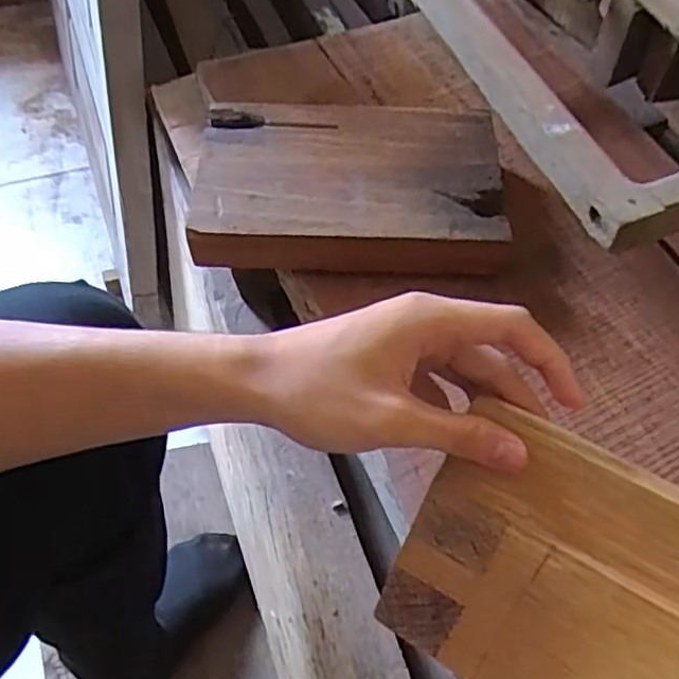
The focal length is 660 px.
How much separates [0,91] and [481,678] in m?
1.505

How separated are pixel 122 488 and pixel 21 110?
1.169 m

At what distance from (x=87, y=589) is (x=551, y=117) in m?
0.458

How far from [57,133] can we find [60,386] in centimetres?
114.3

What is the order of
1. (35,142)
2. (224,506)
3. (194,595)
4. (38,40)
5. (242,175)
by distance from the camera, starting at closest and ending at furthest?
(242,175) < (194,595) < (224,506) < (35,142) < (38,40)

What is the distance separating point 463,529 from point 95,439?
6.99 inches

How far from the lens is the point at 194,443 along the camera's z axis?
88.9 centimetres

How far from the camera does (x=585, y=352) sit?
442 millimetres

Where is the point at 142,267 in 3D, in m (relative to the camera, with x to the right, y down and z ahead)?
(-0.238, -0.085, 0.812)

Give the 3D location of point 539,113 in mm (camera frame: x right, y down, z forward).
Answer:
(133, -149, 450)

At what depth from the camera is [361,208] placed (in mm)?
472

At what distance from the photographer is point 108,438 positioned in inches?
12.46

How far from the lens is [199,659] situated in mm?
703

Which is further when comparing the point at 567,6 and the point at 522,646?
the point at 567,6

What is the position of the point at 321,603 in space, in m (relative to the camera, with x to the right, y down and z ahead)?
(-0.011, 0.168, 0.410)

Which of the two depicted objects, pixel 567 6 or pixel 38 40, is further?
pixel 38 40

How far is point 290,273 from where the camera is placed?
487mm

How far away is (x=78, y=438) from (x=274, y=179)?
0.253m

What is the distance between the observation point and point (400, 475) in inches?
15.60

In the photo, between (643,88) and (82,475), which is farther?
(643,88)

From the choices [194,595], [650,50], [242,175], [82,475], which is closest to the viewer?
[82,475]

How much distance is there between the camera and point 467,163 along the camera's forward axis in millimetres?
488

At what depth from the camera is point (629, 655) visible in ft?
0.875
